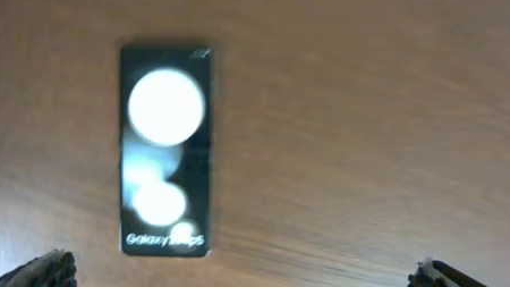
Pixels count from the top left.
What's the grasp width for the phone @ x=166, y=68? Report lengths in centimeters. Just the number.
7.1
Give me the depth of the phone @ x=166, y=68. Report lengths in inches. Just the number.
11.3
